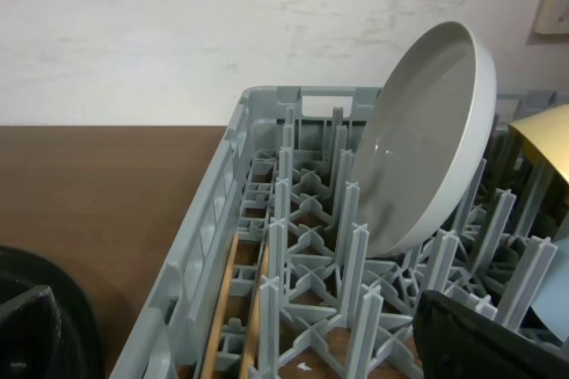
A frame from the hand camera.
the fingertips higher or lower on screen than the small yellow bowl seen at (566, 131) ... lower
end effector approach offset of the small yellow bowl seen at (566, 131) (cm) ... 21.1
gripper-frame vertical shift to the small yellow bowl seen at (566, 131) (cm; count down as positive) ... +2.4
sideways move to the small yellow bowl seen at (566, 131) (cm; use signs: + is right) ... +26.1
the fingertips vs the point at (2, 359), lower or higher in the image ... higher
